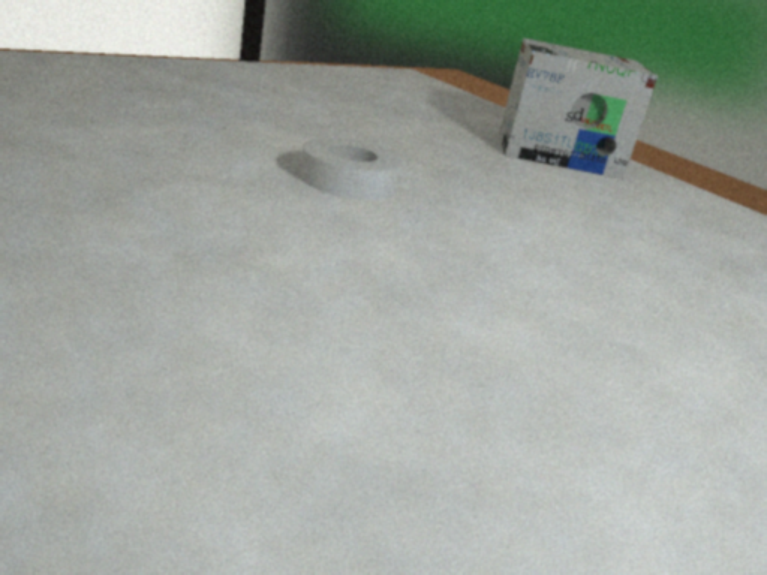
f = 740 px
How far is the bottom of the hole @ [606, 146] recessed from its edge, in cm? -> 2.3 cm
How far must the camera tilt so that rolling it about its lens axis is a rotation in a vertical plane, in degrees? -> 26 deg
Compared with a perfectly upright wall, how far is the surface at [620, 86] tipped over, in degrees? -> 0 deg
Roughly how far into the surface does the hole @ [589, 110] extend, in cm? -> 1.2 cm
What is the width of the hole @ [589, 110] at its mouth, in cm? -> 2.8 cm
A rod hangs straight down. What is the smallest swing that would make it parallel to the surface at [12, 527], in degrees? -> 90 deg
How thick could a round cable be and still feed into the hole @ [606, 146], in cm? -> 1.6 cm
